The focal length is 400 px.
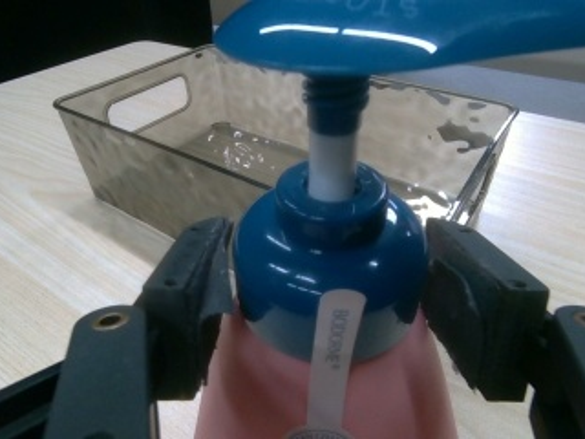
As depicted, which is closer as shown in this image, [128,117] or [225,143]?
[225,143]

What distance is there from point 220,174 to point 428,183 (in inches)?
7.09

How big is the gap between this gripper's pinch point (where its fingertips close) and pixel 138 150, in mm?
156

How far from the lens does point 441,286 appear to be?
0.272 feet

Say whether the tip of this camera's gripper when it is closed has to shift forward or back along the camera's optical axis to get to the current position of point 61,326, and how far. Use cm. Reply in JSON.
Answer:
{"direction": "forward", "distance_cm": 10.4}

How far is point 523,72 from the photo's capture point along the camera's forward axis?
136.0 cm

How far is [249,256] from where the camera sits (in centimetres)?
7.0

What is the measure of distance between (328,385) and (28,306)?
0.746ft

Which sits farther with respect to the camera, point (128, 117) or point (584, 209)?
point (128, 117)

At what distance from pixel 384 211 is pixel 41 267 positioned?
0.256 m

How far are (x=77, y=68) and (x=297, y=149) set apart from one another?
0.390 metres

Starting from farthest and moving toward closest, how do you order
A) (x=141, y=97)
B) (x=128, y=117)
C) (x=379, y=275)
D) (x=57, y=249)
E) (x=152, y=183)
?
(x=141, y=97), (x=128, y=117), (x=57, y=249), (x=152, y=183), (x=379, y=275)

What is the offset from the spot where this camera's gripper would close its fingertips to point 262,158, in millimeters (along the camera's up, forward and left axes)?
(60, 236, 34)

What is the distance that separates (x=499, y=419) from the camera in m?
0.175

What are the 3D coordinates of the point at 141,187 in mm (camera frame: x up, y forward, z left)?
(20, 252, 96)

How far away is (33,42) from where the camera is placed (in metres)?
1.041

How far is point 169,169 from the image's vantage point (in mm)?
218

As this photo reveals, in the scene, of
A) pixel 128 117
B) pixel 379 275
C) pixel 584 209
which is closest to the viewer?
pixel 379 275

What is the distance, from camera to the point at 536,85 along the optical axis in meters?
1.855

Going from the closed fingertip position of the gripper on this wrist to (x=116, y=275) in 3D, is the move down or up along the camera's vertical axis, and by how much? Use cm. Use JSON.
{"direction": "down", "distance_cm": 2.8}

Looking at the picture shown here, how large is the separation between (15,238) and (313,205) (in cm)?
28.7

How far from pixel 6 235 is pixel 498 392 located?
12.42 inches

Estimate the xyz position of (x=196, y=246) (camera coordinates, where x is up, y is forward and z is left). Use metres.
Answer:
(-0.005, 0.081, 0.020)

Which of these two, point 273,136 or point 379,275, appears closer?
point 379,275

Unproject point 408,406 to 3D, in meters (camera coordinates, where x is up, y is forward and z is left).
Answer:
(-0.034, 0.073, -0.021)

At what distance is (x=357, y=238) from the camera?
0.065 meters

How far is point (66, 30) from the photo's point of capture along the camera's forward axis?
1115mm
